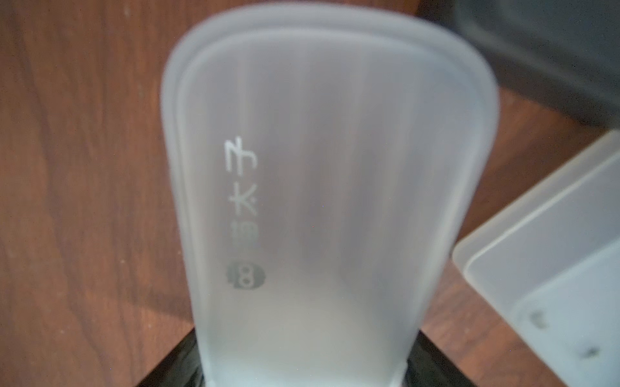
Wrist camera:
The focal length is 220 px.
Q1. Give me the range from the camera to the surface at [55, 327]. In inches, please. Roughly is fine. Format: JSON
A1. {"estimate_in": 5}

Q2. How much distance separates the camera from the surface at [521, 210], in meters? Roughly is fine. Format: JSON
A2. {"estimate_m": 0.07}

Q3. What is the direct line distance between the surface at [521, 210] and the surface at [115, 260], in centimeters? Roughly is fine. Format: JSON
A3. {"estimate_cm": 16}

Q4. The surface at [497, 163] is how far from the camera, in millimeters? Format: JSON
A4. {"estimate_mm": 75}

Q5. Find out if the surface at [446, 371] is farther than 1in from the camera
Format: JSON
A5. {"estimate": true}

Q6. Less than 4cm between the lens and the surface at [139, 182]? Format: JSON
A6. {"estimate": false}

